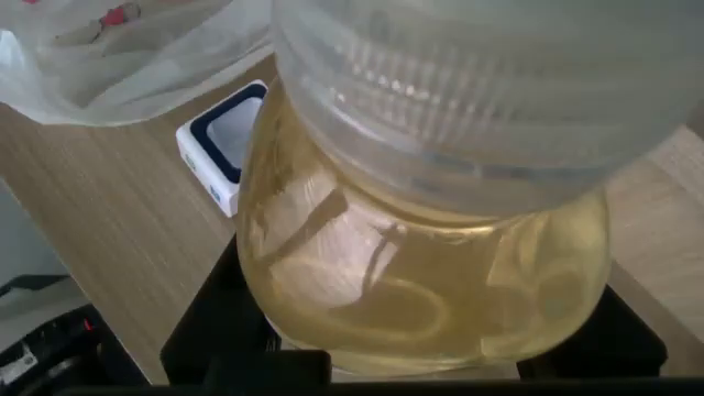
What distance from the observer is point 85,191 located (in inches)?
14.37

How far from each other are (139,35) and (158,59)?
0.116 ft

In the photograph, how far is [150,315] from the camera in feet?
1.09

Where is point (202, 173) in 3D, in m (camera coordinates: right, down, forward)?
(-0.151, -0.022, 0.364)

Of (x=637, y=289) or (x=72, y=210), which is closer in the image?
(x=72, y=210)

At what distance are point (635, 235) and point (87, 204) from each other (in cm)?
59.3

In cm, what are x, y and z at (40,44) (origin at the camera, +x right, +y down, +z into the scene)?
(-29.1, -14.0, 33.3)

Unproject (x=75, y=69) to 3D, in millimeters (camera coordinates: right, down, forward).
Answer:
(-282, -127, 363)

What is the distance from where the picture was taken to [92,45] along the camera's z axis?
15.07 inches

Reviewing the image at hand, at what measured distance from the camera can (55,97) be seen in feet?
1.10

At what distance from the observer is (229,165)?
0.35 meters

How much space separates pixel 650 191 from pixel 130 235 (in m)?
0.53

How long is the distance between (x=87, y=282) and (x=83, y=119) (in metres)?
0.16

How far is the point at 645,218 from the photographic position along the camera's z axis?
384 mm

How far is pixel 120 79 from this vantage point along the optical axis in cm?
40.4

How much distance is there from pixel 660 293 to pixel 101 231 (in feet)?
2.03

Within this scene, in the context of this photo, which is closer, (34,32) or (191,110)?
(34,32)

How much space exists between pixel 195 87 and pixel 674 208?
51.6cm

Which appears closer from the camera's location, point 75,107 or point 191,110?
point 75,107

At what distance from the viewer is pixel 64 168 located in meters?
0.37

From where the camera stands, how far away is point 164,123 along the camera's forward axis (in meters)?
0.41
